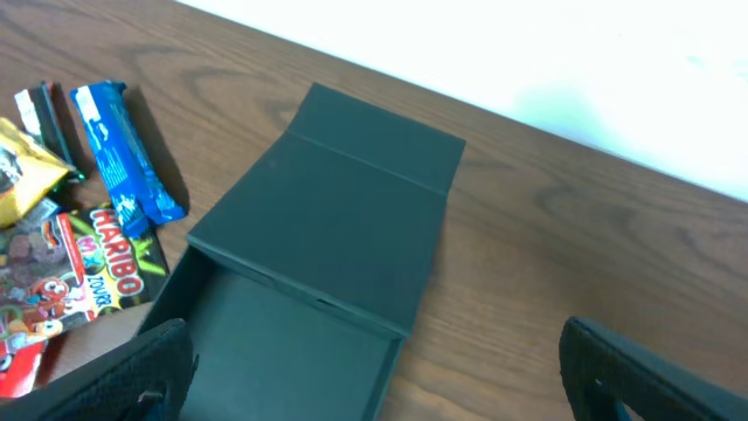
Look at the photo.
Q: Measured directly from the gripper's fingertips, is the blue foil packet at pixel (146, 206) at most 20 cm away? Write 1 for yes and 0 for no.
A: 0
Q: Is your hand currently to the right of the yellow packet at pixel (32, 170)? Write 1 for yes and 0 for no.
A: 1
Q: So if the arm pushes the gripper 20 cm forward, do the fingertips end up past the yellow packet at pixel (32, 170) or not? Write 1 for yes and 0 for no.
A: 0
